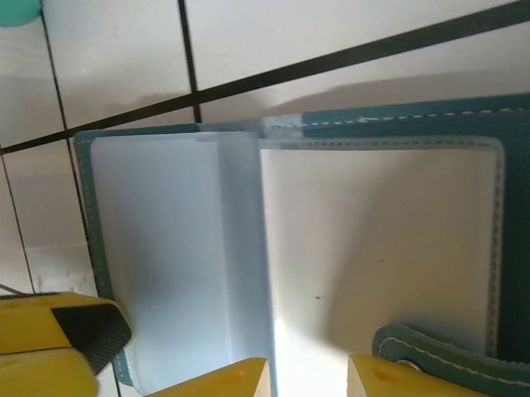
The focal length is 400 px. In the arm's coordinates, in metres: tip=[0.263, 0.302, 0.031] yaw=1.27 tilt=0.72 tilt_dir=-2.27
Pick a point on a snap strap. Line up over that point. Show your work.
Snap strap: pixel (481, 362)
Where the gripper would land: (329, 362)
Error right in the image ~ 0.036 m
Error up in the image ~ 0.015 m
Image right, in the arm's axes = (cos(yaw), sin(yaw)) = (cos(1.27), sin(1.27)) = (0.296, 0.955)
Image up, in the arm's axes = (-sin(yaw), cos(yaw)) = (-0.955, 0.296)
Move = error right * image right + error up * image up = 0.036 * (0.296, 0.955) + 0.015 * (-0.955, 0.296) = (-0.004, 0.039) m
New position = tip + move = (0.263, 0.302) + (-0.004, 0.039) = (0.259, 0.341) m
Distance to move = sqrt((-0.004)**2 + 0.039**2) = 0.039 m
Lined up before the move (within 0.02 m)? 0.039 >= 0.02, so no
